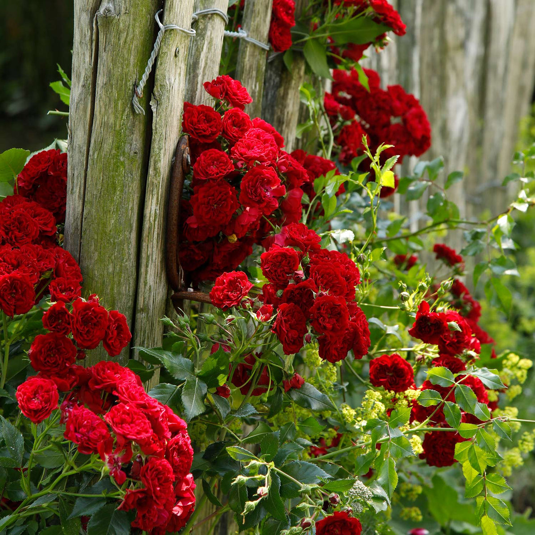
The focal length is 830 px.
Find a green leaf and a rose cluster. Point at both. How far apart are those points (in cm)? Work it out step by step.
Green leaf: at (170, 362), depth ≈ 89.9 cm
Rose cluster: at (232, 183), depth ≈ 99.4 cm
Gap in the image plane ≈ 21.4 cm
Depth gap = 99.4 − 89.9 = 9.5 cm
Total distance = √(gap in the image plane² + depth gap²) = √(21.4² + 9.5²) = 23.4 cm
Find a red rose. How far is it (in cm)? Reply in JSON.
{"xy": [290, 327], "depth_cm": 86.8}
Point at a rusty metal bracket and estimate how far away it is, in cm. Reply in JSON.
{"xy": [173, 228], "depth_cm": 98.3}
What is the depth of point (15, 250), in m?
0.905
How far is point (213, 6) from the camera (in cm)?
103.2
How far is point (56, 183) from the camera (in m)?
1.010
